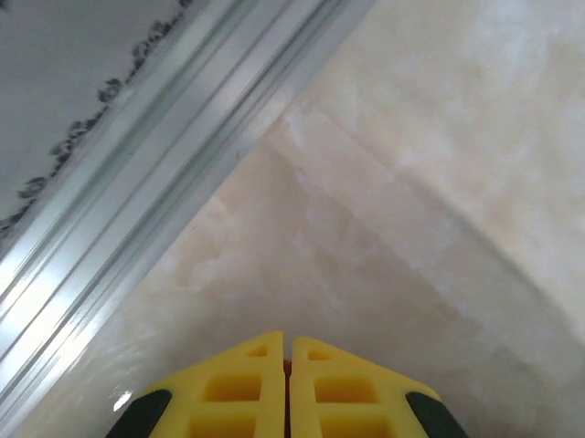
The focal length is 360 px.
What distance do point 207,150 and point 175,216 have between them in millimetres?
30

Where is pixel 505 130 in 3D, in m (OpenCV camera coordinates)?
(0.088, -0.037, 0.143)

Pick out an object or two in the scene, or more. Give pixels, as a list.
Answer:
- aluminium rail [137, 182]

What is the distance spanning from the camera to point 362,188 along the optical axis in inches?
5.58

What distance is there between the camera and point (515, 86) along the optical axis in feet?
0.464

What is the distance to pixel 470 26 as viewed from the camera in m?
0.139

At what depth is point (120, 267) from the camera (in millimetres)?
146

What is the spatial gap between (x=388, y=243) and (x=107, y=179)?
0.140 meters

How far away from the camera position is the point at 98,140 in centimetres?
17.9

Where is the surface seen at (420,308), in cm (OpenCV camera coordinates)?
(5.5, 3.6, 14.7)

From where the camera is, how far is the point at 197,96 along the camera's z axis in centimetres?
17.5

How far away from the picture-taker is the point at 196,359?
0.144 m

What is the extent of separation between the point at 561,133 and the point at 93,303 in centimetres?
20.4

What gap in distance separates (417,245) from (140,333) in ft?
0.381

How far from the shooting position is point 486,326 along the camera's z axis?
0.149m
